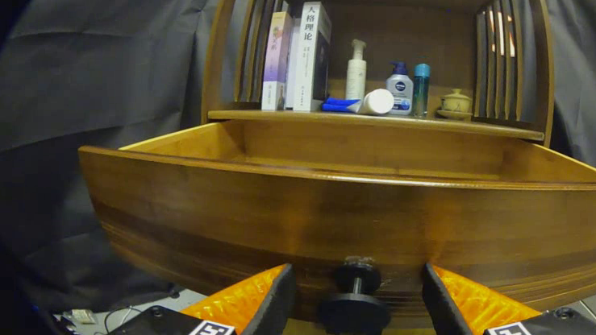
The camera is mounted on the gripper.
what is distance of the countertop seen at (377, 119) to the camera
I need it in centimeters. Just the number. 33.0
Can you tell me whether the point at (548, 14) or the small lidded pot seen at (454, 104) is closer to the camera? point at (548, 14)
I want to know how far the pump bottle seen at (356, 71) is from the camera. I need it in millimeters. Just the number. 542
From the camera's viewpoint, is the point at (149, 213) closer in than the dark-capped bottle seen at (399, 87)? yep
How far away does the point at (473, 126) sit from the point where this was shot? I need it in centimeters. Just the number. 29.8
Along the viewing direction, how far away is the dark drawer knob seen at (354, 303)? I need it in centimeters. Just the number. 11.2
